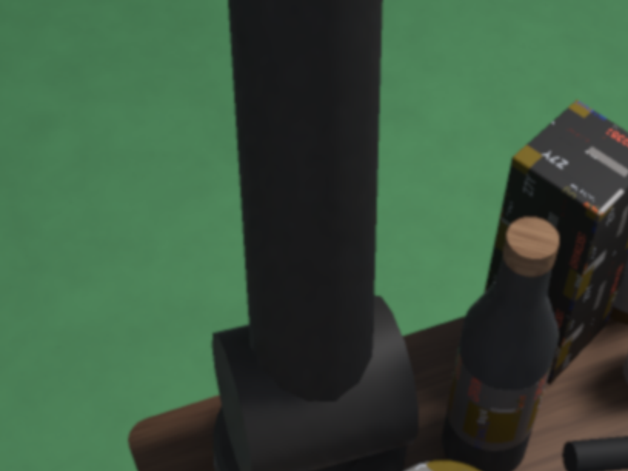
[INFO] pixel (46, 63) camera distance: 2164 millimeters
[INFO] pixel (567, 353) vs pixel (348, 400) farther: pixel (567, 353)
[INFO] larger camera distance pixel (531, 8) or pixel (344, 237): pixel (531, 8)
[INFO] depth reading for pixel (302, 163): 705 millimeters
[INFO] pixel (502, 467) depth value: 942 millimeters
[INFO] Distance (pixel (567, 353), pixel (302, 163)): 357 millimeters
